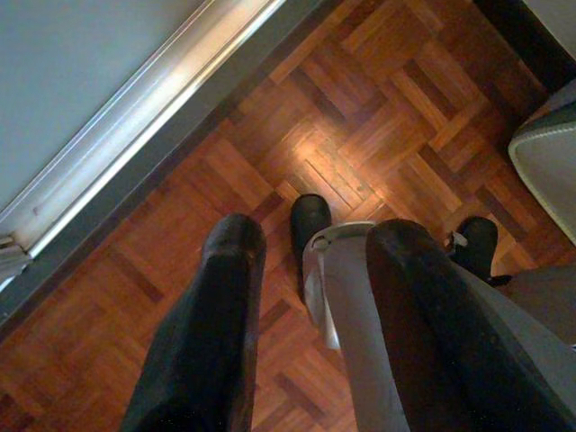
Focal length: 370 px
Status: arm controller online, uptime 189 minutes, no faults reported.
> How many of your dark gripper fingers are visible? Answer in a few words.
two fingers
> Roughly how far is pixel (532, 193) from the parquet floor located at (360, 117) in the actual scene, in inches? Format: JSON
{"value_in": 12.0}
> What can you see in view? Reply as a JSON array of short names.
["wooden floor", "dark gripper fingers", "black shoes", "grey panel with a metallic edge"]
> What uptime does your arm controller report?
My arm controller reports an uptime of 189 minutes.
> How far off is pixel (254, 174) from whoever took this picture, in inches? Format: JSON
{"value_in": 24.4}
> How far into the scene is the parquet floor located at (360, 117), counting from the camera, in inches? Format: JSON
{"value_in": 24.2}
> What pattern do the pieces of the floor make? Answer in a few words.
blocks of strips at alternating angles
